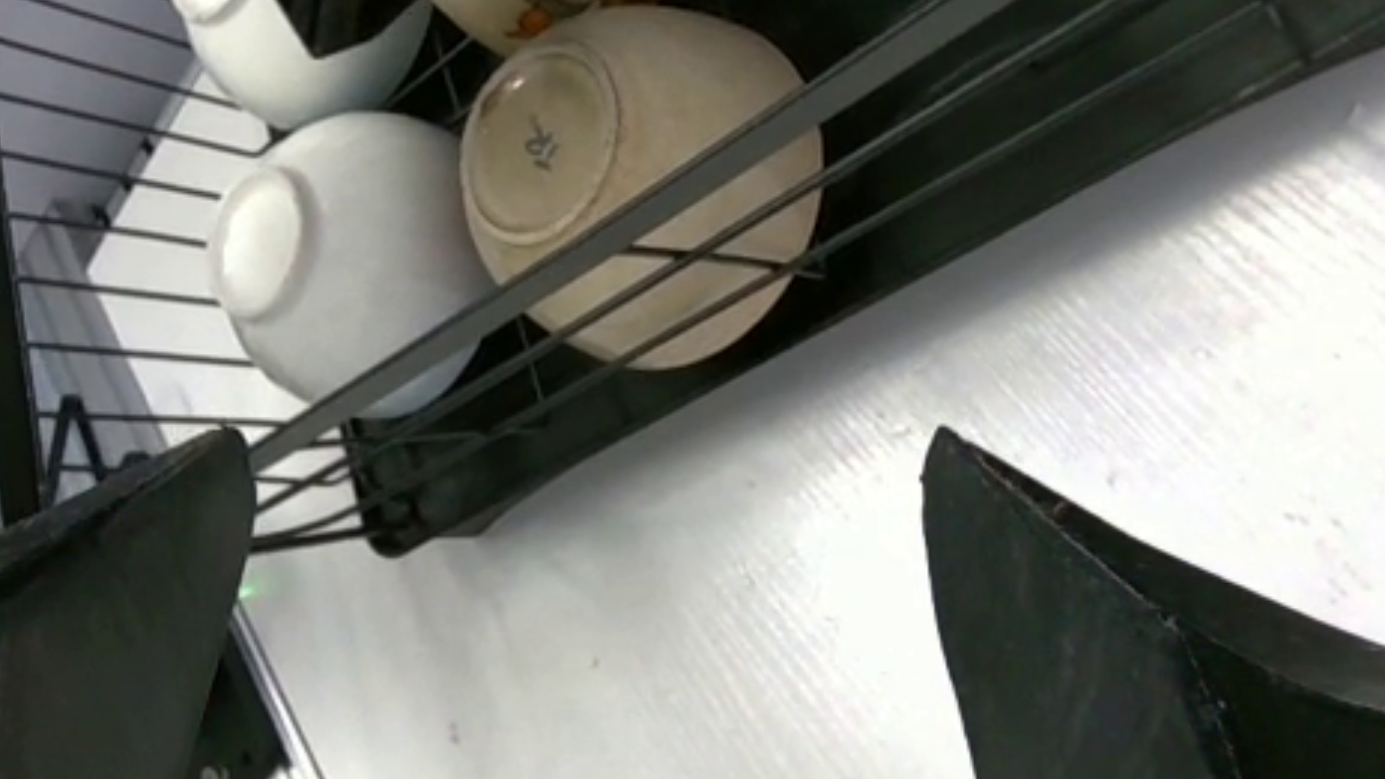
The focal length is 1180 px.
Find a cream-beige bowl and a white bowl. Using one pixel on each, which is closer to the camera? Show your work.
Cream-beige bowl: at (631, 91), depth ≈ 32.5 cm
White bowl: at (246, 40), depth ≈ 45.0 cm
Depths: 32.5 < 45.0
Answer: cream-beige bowl
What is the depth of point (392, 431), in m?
0.428
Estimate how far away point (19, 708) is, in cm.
9.4
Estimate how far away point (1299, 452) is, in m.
0.321
